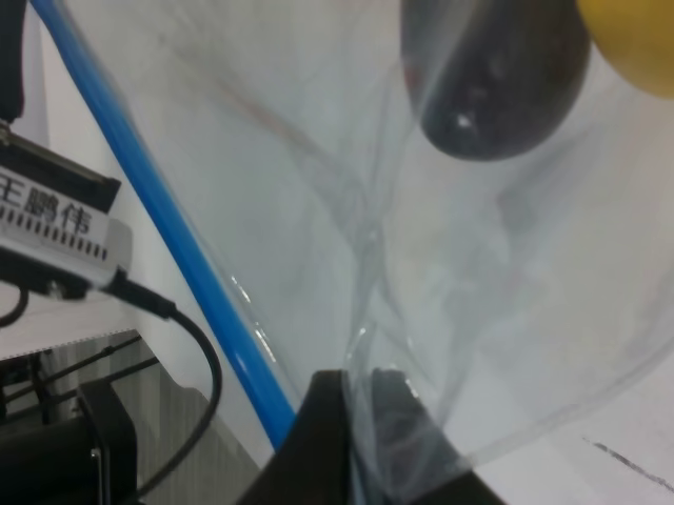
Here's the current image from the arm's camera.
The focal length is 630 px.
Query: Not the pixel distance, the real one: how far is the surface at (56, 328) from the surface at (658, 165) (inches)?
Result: 55 inches
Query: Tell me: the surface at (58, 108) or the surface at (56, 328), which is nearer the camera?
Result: the surface at (58, 108)
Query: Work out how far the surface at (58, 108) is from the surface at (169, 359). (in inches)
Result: 15 inches
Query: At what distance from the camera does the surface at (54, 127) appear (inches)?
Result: 33 inches
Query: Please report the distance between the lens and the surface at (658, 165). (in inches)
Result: 7 inches
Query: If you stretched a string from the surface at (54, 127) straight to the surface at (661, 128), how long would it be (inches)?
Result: 31 inches
